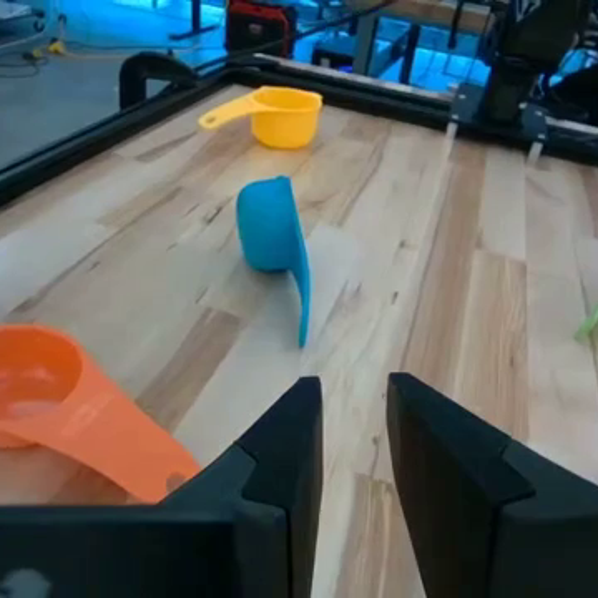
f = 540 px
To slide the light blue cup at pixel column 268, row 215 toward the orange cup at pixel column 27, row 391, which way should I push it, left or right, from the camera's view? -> Left.
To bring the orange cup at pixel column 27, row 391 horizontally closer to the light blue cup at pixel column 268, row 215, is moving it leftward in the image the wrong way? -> Yes.
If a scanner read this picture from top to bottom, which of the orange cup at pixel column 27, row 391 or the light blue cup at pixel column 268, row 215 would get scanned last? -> The orange cup.
